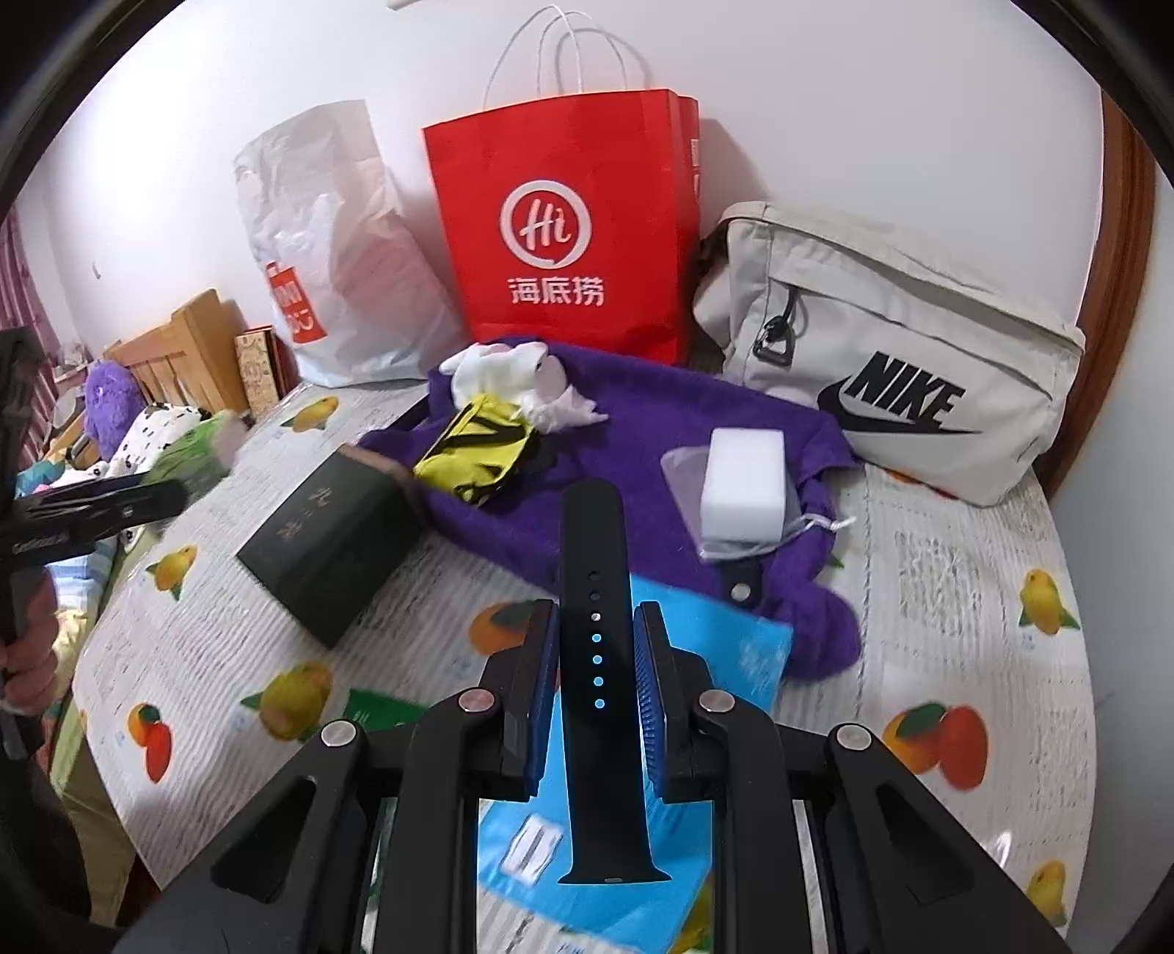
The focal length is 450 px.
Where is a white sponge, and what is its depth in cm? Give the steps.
Pixel: (743, 494)
Edges: (704, 483), (786, 487)
Size in the image = √((786 - 704)² + (487 - 483)²) = 82 px
True size ≈ 5.0 cm
Distance from the camera = focal length × true size / size in the image = 450 × 5.0 / 82 = 27.4 cm
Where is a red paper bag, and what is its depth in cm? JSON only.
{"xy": [569, 200], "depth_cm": 31.6}
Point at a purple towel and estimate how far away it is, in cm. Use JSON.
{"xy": [662, 409], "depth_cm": 38.5}
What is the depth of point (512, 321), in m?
0.432
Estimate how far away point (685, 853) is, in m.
0.123
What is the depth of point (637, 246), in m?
0.333
